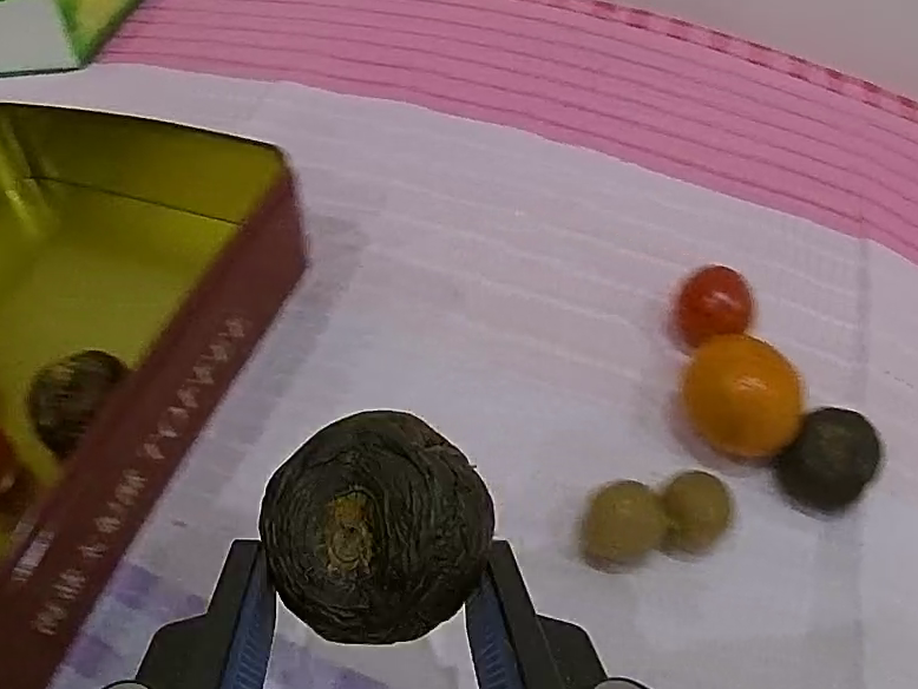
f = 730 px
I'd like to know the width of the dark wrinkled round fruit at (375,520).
1.4 inches

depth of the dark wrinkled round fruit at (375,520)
4.3 inches

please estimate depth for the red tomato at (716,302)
9.0 inches

